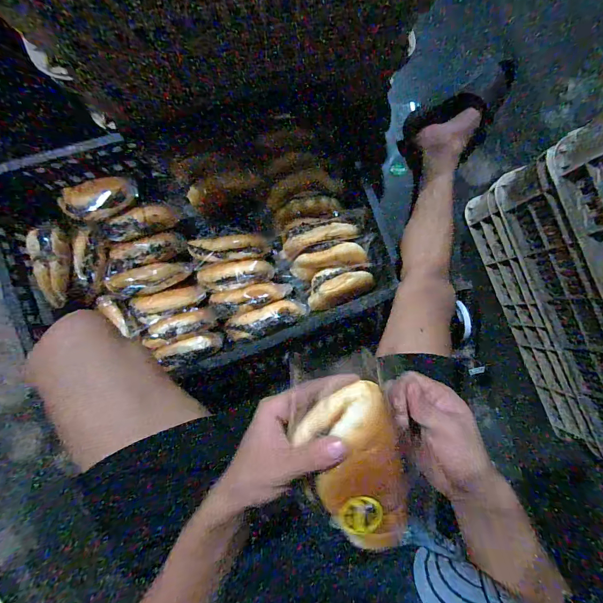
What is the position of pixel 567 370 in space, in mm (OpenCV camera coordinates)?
(524, 135, 621)

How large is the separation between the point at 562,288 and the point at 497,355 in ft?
0.917

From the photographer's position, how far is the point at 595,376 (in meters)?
0.561

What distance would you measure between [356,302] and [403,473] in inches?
14.81

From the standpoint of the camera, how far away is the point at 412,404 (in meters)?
0.265

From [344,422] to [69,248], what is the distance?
24.07 inches

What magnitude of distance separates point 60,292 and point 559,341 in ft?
2.992

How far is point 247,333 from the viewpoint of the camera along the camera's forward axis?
631 mm

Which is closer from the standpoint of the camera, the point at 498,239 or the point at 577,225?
the point at 577,225

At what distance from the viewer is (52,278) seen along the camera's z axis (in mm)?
625

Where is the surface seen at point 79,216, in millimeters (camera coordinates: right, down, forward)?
(-385, -152, 639)

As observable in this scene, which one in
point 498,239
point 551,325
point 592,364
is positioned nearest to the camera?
point 592,364

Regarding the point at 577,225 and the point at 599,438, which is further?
the point at 599,438

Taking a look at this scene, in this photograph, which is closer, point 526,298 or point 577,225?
point 577,225

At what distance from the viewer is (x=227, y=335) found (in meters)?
0.635

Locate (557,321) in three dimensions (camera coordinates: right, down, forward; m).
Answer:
(0.487, 0.038, 0.598)

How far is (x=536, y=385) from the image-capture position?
0.734 meters

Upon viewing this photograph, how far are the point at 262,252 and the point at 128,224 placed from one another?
24.5cm

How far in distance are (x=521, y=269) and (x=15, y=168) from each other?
2.956ft

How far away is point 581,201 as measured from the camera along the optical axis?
476 mm

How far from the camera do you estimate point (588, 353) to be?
558 millimetres

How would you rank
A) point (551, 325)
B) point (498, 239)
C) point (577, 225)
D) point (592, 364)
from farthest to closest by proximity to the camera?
point (498, 239)
point (551, 325)
point (592, 364)
point (577, 225)

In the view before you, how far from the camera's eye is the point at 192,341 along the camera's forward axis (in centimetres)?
63.9
